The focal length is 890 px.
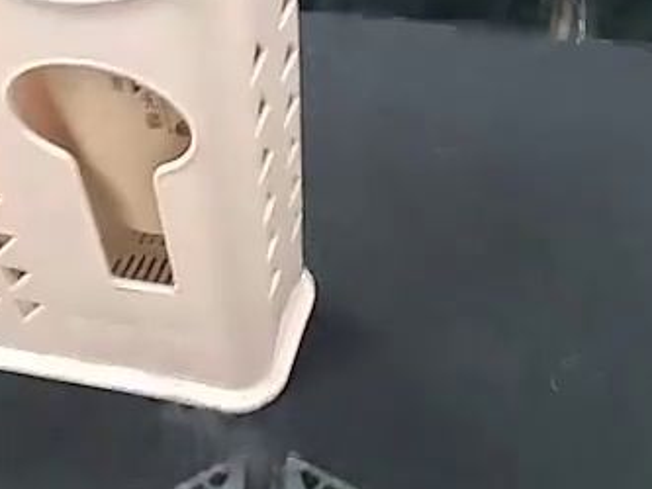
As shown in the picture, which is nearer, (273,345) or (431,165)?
(273,345)

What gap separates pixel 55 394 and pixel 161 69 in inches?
5.43

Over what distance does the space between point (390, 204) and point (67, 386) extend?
0.136m

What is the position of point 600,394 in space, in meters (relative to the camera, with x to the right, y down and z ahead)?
(0.088, 0.048, 0.284)

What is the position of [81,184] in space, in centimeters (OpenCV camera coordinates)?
(-6.4, -1.6, 23.5)

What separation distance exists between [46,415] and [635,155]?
0.240 meters

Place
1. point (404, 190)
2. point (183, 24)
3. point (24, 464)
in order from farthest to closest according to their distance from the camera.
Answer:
point (404, 190), point (24, 464), point (183, 24)

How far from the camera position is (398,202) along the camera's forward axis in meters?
0.343

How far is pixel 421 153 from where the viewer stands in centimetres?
35.9

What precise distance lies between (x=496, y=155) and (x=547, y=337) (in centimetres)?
8.8

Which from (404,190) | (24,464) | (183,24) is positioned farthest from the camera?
(404,190)

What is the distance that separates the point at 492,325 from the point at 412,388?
38 millimetres

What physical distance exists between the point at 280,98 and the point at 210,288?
0.057 m

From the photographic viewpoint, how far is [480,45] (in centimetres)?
40.1

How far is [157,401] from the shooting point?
28.8cm

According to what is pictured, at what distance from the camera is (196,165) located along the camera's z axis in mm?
219

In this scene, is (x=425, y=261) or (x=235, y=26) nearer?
(x=235, y=26)

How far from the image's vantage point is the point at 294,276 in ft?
0.980

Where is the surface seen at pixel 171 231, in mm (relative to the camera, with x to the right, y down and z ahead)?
(-41, -3, 238)

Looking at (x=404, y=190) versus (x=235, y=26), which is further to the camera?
(x=404, y=190)

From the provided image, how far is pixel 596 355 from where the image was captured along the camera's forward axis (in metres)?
0.294

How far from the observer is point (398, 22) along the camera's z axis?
416 mm

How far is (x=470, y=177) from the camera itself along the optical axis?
0.350 meters
